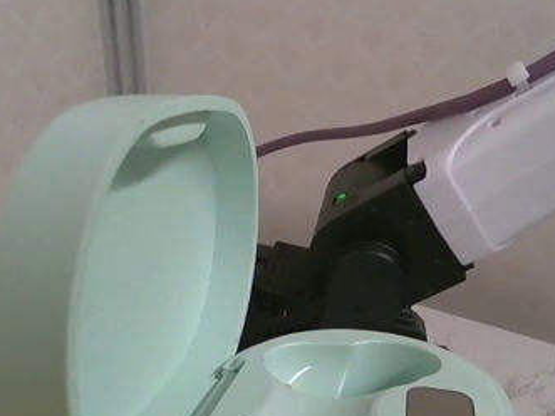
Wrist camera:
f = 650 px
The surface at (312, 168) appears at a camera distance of eight hundred six millimetres.
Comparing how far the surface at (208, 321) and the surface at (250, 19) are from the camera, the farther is the surface at (250, 19).
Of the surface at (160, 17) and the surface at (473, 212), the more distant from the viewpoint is the surface at (160, 17).
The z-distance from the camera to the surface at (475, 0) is six hundred forty-eight millimetres.
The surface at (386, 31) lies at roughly seven hundred millimetres from the camera.
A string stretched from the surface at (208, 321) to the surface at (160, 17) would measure seven hundred seventy-three millimetres.
